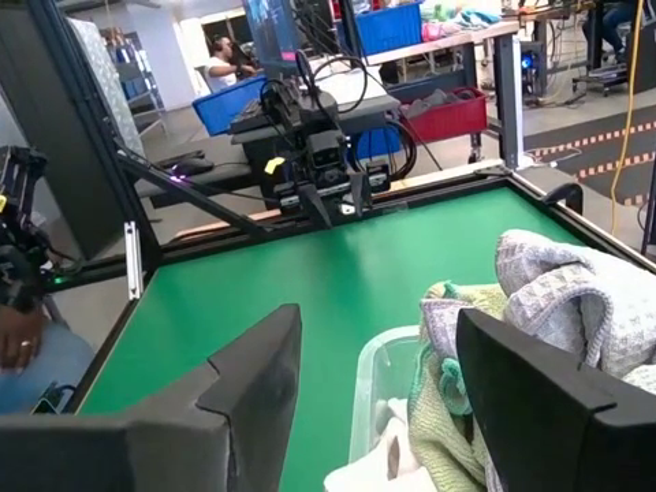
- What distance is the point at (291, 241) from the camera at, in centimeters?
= 81.4
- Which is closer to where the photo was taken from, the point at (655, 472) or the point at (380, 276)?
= point at (655, 472)
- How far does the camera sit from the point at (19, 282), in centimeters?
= 58.2
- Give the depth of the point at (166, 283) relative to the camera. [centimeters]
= 77.7
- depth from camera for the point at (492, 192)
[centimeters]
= 79.4
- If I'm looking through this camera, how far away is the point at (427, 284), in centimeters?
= 60.0
